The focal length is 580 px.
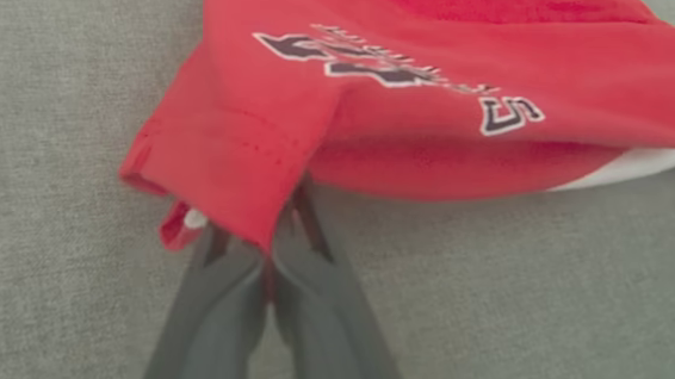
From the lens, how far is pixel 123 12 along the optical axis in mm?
196

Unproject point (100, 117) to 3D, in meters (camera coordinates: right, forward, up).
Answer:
(-0.073, 0.175, 0.022)

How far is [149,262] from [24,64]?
7.5 centimetres

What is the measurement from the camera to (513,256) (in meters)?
0.225

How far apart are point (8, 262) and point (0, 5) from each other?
8.9cm

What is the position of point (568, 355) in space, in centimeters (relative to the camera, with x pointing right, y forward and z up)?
(8.1, 22.1, -5.8)

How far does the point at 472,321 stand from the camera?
0.206 metres

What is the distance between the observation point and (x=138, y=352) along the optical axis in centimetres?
15.3

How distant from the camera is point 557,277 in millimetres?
231

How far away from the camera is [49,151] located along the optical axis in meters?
0.163

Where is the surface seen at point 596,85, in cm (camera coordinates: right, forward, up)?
(8.8, 20.5, 3.6)

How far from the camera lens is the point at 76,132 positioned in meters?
0.169

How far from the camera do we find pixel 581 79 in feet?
0.679

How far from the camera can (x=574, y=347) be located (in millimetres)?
223
